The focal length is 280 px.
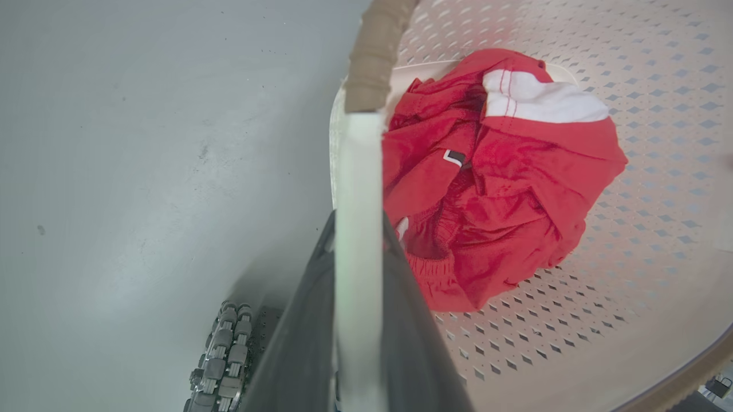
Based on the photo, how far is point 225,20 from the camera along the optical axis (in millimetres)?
336

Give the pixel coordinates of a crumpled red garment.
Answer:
[503, 188]

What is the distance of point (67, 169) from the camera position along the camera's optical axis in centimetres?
33.0

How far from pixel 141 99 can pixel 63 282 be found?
269mm

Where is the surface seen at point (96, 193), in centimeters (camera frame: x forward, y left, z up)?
(34.1, 33.9, 0.5)

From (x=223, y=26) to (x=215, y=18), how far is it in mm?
13

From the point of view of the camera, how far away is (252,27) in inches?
13.54

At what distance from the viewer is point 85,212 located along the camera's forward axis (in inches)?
13.48

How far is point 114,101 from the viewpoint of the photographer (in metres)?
0.325

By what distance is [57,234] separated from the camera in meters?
0.340

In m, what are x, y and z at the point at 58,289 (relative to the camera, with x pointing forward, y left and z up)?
(0.353, 0.413, -0.124)

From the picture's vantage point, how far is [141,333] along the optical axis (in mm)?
394

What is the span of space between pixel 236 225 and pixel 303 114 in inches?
7.17

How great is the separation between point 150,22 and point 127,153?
160 millimetres

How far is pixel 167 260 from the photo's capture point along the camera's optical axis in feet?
1.248
